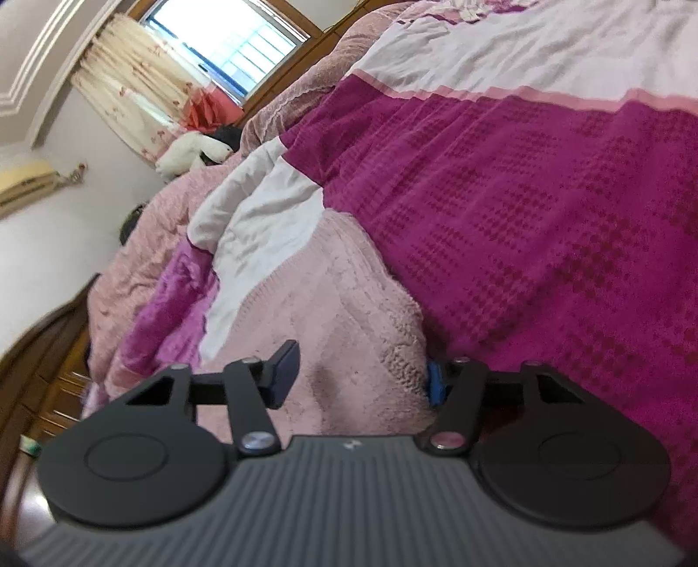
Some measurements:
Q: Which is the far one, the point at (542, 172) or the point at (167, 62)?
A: point at (167, 62)
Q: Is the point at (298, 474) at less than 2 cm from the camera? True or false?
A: False
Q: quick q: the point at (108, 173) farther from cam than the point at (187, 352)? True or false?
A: True
